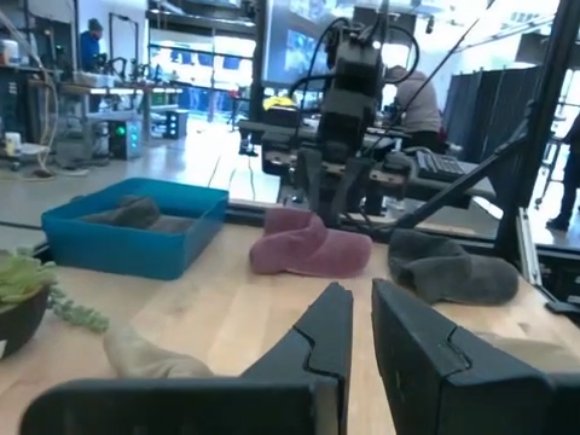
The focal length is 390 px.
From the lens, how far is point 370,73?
1.525 feet

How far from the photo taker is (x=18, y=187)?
11.560 ft

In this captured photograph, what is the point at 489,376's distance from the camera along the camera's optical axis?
2.13 inches

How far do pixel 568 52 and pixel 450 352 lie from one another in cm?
76.3

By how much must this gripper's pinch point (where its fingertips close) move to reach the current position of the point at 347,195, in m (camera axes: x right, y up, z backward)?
(0.047, 0.046, -0.335)

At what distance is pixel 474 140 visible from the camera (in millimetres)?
4590

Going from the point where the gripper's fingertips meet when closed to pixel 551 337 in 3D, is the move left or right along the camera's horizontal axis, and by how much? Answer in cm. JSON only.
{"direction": "right", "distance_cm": 31.8}

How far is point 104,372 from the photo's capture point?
1.161 ft

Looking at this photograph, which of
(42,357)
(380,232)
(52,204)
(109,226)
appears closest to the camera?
(42,357)

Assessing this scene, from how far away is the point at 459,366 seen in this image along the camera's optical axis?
58 mm

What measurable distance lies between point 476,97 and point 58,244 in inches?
198.26

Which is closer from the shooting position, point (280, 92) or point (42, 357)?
point (42, 357)

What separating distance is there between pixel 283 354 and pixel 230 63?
5053mm

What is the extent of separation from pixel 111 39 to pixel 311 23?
13.641 ft

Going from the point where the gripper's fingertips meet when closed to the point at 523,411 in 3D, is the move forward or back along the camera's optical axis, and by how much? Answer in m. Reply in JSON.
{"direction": "back", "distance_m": 0.071}

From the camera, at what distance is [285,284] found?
547 millimetres

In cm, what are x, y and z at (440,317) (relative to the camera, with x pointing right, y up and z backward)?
(3.1, -2.0, -7.7)

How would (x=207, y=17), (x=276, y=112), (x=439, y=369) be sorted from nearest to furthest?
(x=439, y=369)
(x=276, y=112)
(x=207, y=17)

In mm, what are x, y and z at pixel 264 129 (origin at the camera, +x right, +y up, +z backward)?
(-75, 265, -1197)

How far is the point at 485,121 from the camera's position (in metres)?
4.421

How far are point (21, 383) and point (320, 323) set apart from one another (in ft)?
1.179

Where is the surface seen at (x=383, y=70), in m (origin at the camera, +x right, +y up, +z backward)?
(0.118, 0.184, -0.482)

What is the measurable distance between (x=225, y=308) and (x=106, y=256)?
0.553 ft

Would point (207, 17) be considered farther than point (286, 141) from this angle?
Yes

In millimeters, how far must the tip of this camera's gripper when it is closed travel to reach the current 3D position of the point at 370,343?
350

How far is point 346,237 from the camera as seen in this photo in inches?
24.35

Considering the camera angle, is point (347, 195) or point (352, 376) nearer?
point (352, 376)
